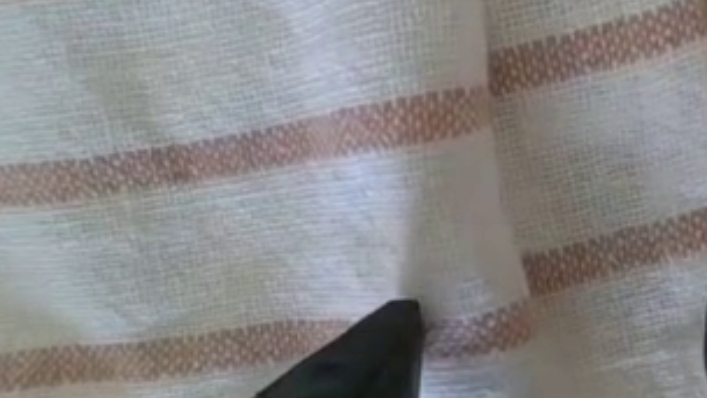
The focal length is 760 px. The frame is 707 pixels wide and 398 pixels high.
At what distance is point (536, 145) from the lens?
11.2cm

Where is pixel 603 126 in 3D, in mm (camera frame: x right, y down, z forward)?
(38, -11, 109)

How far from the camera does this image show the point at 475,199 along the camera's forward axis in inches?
4.24

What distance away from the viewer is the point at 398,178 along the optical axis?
0.11m

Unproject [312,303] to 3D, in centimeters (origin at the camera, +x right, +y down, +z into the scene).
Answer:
(-0.6, 1.6, 12.1)

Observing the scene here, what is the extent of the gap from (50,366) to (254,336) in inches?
1.55

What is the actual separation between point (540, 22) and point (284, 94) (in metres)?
0.04

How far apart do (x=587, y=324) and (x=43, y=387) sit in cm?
9.4

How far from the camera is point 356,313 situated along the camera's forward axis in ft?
0.39

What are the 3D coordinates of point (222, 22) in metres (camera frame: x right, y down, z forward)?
(-0.019, -0.027, 0.120)

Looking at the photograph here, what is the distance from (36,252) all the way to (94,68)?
0.03m

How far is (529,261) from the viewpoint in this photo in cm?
11.5

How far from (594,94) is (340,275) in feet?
0.15

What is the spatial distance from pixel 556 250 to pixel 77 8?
0.08m

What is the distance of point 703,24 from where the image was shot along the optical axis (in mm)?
104

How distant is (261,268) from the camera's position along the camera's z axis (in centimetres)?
12.4

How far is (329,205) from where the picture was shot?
117 millimetres

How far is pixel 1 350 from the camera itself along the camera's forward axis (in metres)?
0.14
